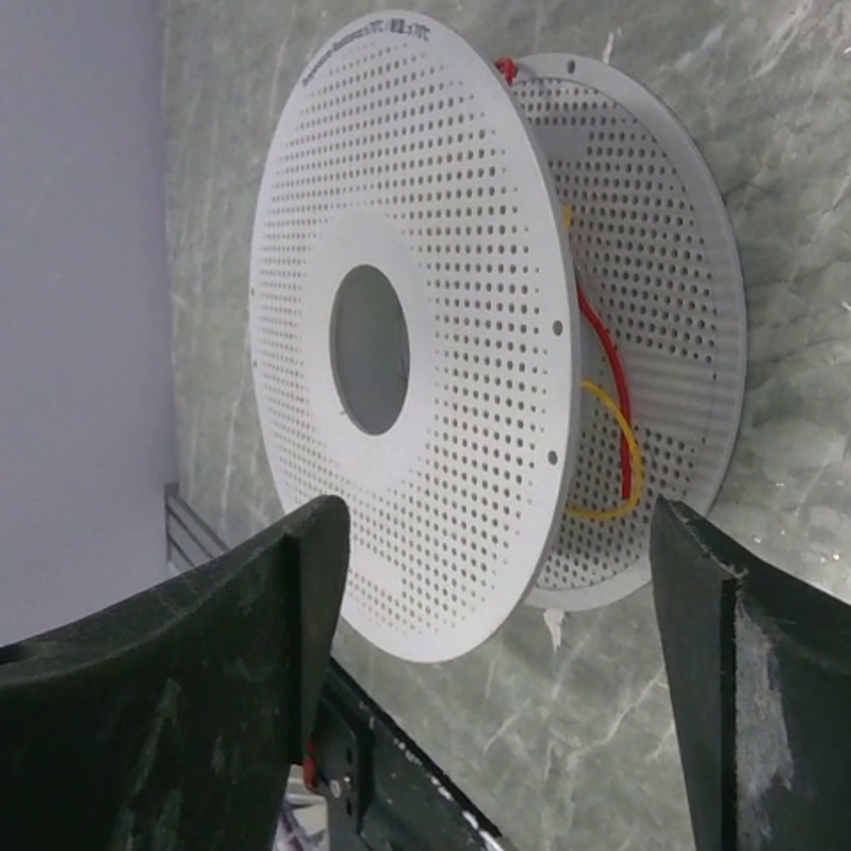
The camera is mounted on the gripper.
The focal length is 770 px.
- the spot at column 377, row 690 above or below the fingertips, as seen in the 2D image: Below.
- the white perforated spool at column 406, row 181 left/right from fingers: Left: 0.029 metres.
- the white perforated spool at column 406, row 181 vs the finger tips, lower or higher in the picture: Higher.
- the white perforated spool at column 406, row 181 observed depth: 0.218 metres.
